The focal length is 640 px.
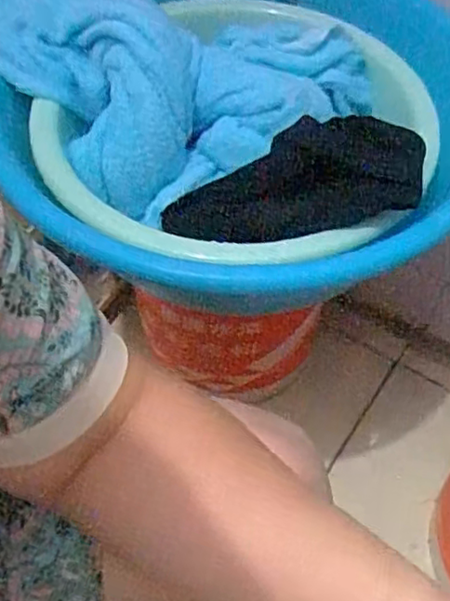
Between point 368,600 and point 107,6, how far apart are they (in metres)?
0.501

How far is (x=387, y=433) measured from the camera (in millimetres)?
1004

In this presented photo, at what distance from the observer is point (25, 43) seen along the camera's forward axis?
57.0cm

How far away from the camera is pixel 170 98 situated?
1.790 ft

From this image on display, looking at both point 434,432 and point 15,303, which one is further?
point 434,432

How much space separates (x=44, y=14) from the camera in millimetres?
572

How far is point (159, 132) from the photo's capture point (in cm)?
55.3

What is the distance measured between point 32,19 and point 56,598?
46.6 centimetres

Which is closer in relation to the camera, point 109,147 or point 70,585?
point 70,585

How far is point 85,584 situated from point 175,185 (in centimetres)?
31.6

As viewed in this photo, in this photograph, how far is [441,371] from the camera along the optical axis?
963mm

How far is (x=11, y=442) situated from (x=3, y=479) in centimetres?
3.7

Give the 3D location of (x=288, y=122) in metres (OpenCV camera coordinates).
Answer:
(0.054, -0.152, 0.544)

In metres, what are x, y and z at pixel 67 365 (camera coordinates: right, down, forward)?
(-0.074, 0.031, 0.311)

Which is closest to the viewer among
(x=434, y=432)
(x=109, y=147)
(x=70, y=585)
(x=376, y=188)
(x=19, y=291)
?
(x=19, y=291)

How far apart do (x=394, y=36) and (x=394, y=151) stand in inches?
8.82

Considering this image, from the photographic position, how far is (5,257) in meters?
0.283

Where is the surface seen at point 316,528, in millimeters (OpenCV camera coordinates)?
(44, 110, 311)

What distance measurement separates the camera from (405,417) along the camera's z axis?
3.249ft

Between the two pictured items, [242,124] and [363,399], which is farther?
[363,399]

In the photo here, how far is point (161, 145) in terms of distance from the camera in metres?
0.554

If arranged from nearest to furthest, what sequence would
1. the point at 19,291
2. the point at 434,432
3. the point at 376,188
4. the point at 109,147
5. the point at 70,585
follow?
the point at 19,291
the point at 70,585
the point at 376,188
the point at 109,147
the point at 434,432

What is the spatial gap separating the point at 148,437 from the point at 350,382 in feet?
2.396
